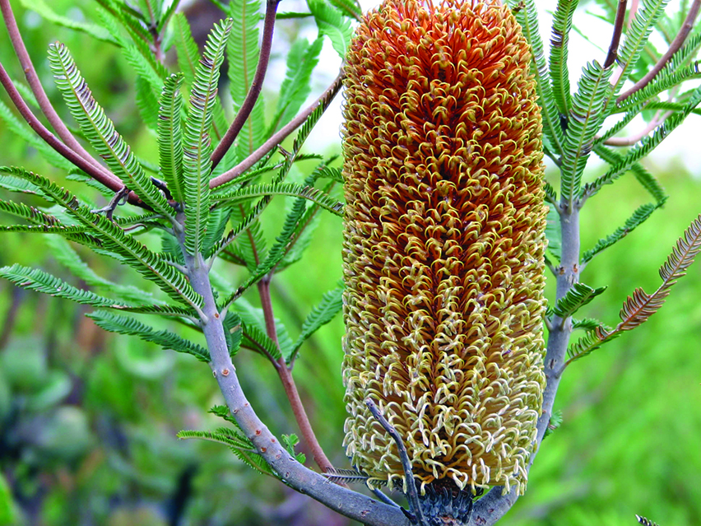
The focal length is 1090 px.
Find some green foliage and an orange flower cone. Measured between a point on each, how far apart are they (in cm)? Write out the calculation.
Green foliage: pixel (201, 139), depth ~ 36.3 cm
Orange flower cone: pixel (442, 241), depth ~ 39.3 cm
Difference in the image plane ~ 8.8 cm
Depth difference = 39.3 - 36.3 = 3.0 cm
Total distance = sqrt(difference in the image plane**2 + depth difference**2) = sqrt(8.8**2 + 3.0**2) = 9.3 cm
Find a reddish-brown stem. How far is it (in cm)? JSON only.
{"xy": [290, 383], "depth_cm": 44.0}
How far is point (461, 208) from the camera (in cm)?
39.1
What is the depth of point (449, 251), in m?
0.392
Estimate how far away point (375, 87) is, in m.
0.396
